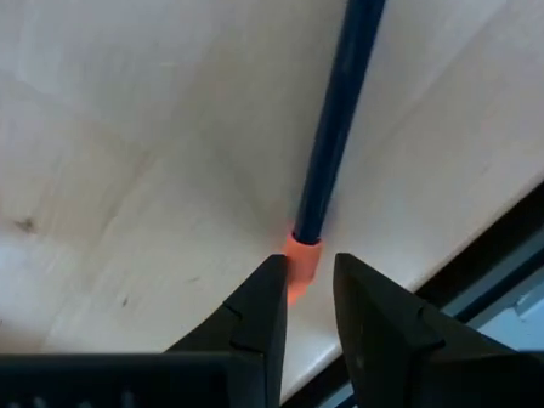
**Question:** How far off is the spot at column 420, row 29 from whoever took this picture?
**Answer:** ~8.8cm.

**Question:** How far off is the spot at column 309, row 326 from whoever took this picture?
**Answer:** ~13.8cm.

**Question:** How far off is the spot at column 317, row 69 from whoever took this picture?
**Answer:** ~9.1cm.

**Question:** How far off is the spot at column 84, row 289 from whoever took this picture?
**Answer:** ~12.4cm.

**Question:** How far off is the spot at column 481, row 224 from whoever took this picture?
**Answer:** ~11.8cm.

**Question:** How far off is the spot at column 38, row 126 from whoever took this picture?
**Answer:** ~9.5cm.

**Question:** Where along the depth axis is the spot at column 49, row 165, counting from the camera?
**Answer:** ~10.1cm.

